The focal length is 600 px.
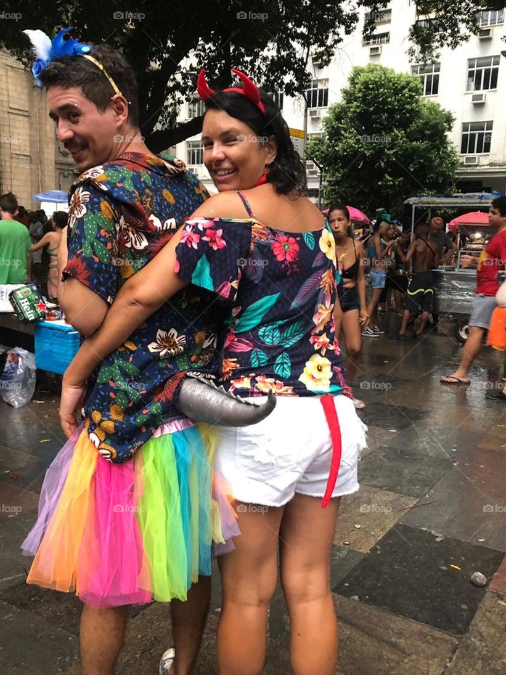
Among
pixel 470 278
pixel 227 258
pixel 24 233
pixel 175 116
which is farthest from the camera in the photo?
pixel 175 116

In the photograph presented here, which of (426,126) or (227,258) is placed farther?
(426,126)

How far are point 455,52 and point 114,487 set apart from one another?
3981cm

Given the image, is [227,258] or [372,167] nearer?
[227,258]

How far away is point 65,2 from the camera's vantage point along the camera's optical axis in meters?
8.79

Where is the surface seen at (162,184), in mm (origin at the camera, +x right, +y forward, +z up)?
(-251, 1662, 422)

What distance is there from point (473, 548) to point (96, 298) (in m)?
2.53

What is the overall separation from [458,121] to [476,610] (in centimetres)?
3795

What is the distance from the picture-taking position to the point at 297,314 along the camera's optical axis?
1.59 m

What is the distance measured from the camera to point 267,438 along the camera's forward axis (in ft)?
5.02

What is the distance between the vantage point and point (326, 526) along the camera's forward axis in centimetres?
168

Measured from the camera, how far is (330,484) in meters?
1.62

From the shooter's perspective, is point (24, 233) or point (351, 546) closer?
point (351, 546)

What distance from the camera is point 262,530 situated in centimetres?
158

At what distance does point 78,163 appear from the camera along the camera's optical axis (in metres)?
1.65

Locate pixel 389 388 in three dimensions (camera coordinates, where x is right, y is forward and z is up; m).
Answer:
(1.48, 6.56, -0.55)

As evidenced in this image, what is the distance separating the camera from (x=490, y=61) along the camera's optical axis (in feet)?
115

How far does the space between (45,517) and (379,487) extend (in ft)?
8.69

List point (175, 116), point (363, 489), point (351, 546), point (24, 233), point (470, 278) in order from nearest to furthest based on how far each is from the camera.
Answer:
point (351, 546)
point (363, 489)
point (24, 233)
point (470, 278)
point (175, 116)

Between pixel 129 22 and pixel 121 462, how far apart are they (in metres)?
9.19

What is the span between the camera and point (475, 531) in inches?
131

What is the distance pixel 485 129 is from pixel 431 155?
23.4 feet

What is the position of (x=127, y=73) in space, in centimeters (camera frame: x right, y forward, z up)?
(-35, 170, 74)
